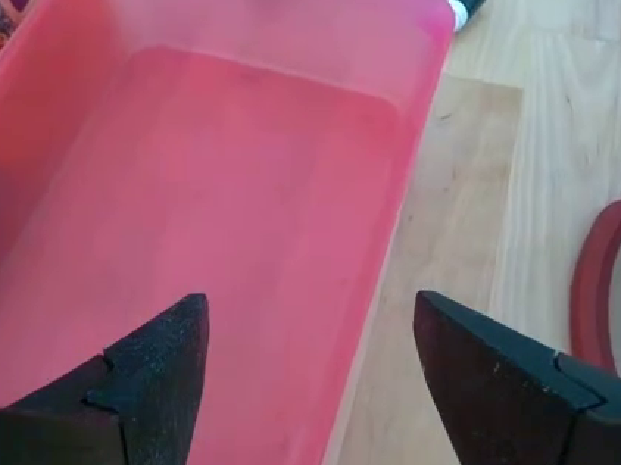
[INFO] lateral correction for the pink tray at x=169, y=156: left
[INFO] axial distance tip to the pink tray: 16 cm
